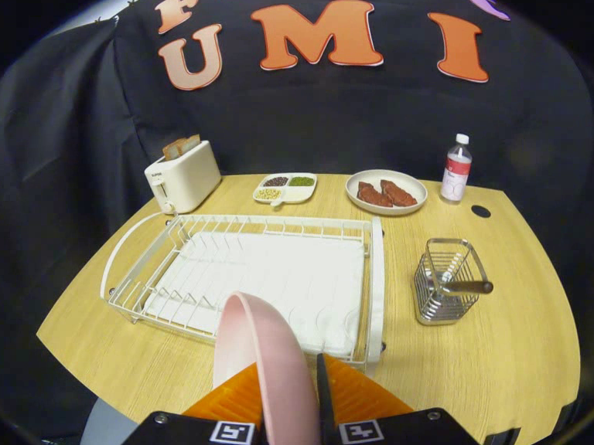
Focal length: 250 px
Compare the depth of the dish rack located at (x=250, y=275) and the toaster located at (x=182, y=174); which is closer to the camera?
dish rack
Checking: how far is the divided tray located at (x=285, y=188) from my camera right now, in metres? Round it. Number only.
0.66
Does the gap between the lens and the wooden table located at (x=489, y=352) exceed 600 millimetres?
no
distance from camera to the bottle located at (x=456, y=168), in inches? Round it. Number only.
19
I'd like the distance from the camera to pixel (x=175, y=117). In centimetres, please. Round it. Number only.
81
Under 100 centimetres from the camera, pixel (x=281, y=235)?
yes
